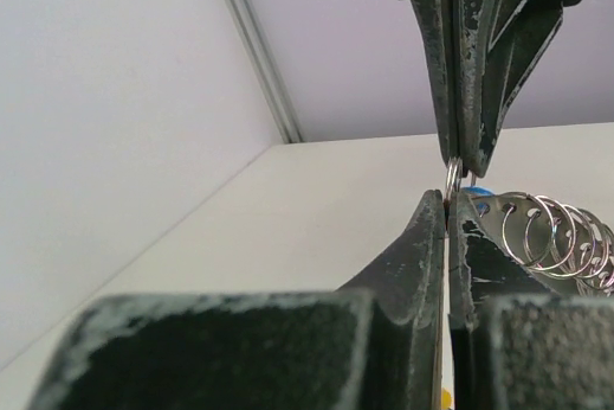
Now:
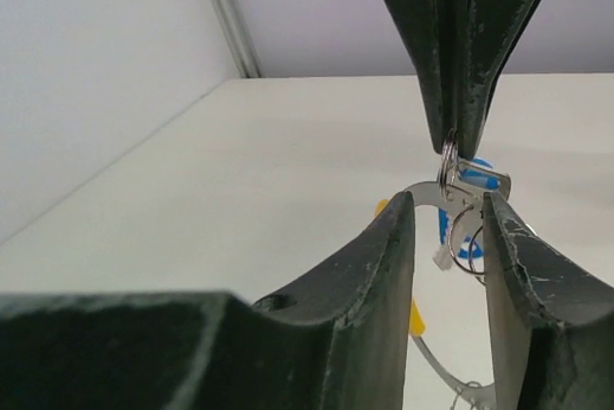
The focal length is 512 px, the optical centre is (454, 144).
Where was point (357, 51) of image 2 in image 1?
[391, 112]
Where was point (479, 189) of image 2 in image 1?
moved
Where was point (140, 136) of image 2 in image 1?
[192, 203]
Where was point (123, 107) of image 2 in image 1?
[178, 176]
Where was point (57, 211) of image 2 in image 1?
[119, 276]
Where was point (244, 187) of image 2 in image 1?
[288, 248]
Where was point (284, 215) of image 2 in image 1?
[326, 273]
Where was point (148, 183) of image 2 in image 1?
[200, 246]
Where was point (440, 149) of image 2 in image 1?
moved
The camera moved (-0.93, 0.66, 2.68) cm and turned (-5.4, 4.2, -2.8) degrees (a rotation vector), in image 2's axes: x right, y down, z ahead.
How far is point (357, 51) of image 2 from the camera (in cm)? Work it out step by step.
Match in image 1: (391, 112)
Lens distortion: small
Corrected for the turn = (391, 112) rotated by (5.4, -4.2, 2.8) degrees = (354, 58)
Shift in y = 58 - 51 = 7 px, too small to triangulate
Estimated depth: about 86.4 cm
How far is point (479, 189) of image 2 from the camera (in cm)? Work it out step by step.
Match in image 1: it moved, so can't triangulate
Estimated depth: about 16.0 cm
